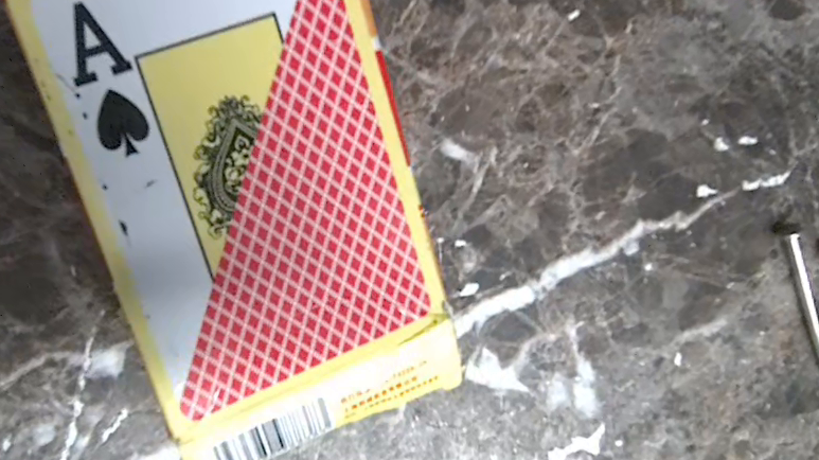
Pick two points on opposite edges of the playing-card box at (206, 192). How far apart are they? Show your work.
True span ≈ 6.4 cm
Edge pixels: (94, 230), (400, 129)
Span in pixels = √((400 − 94)² + (230 − 129)²) = 322 px
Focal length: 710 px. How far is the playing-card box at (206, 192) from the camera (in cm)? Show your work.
Distance from the camera = focal length × true span ÷ span in pixels = 710 × 6.4 ÷ 322 = 14.1 cm
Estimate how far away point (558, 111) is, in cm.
18.6
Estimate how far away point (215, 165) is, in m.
0.142
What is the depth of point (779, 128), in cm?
20.8
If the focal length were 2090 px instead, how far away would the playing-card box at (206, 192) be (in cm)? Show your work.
Distance from the camera = focal length × true span ÷ span in pixels = 2090 × 6.4 ÷ 322 = 41.5 cm
